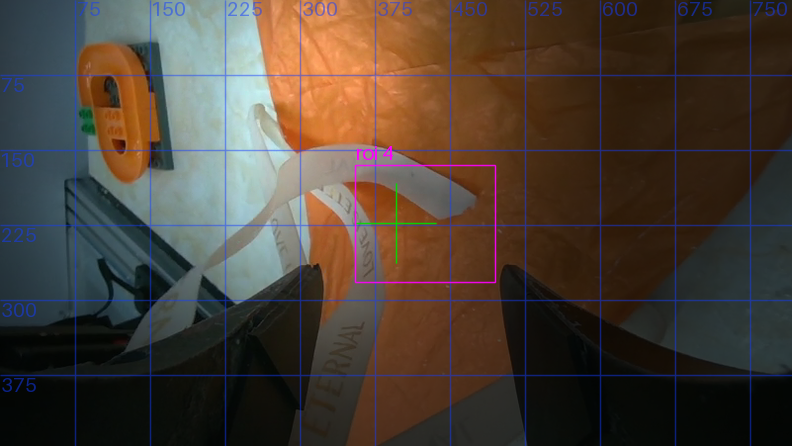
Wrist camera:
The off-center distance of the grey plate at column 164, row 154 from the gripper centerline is 26.1 cm to the left.
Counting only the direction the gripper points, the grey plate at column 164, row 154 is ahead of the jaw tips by 25.1 cm.
